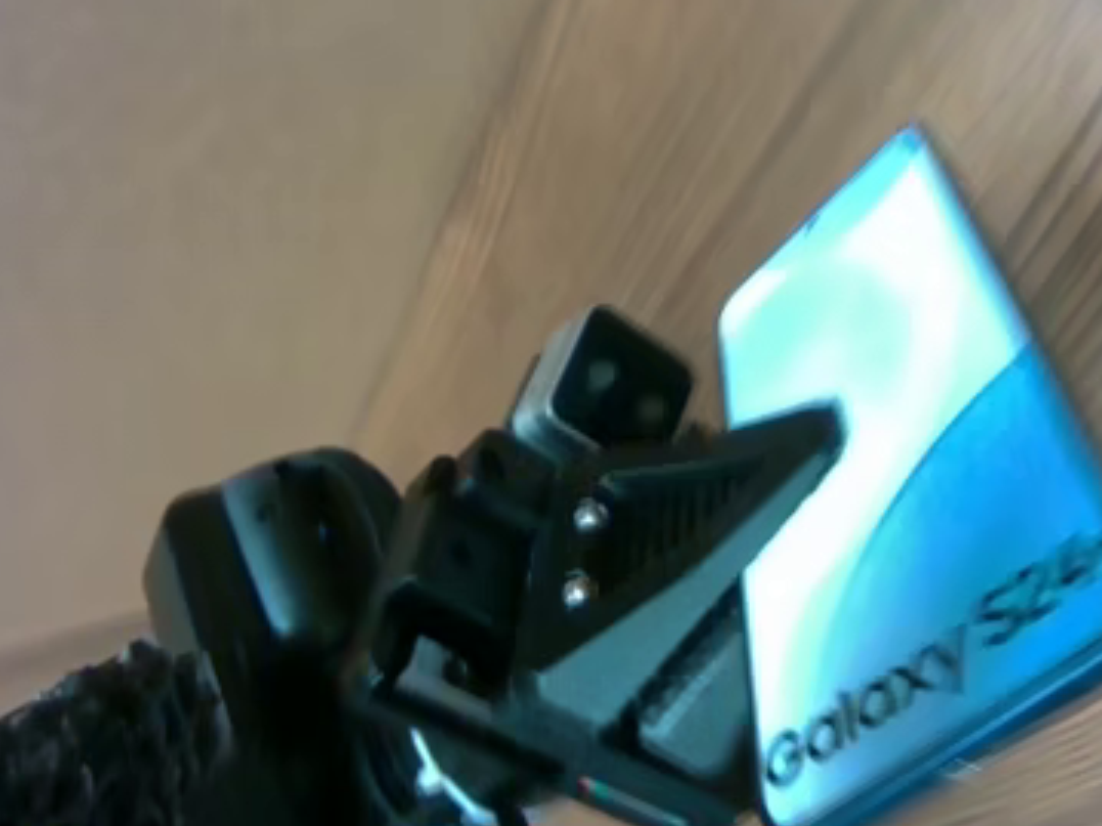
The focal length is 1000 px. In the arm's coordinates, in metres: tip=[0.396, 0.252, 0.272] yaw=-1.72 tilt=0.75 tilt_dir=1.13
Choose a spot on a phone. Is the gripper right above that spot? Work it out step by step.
Phone: at (946, 588)
Going straight down, the gripper lands at: (1052, 481)
Offset right in the image ≈ -0.012 m
Offset up in the image ≈ -0.019 m
Image right, in the arm's axes = (cos(yaw), sin(yaw)) = (cos(-1.72), sin(-1.72)) = (-0.149, -0.989)
Image up, in the arm's axes = (-sin(yaw), cos(yaw)) = (0.989, -0.149)
Move = offset right · image right + offset up · image up = -0.012 · (-0.149, -0.989) + (-0.019) · (0.989, -0.149) = (-0.017, 0.015) m
Goal = tip + move = (0.396, 0.252) + (-0.017, 0.015) = (0.379, 0.267) m
Distance to move = √((-0.017)² + 0.015²) = 0.023 m
Lined up (within 0.02 m)? 0.023 ≥ 0.02, so no
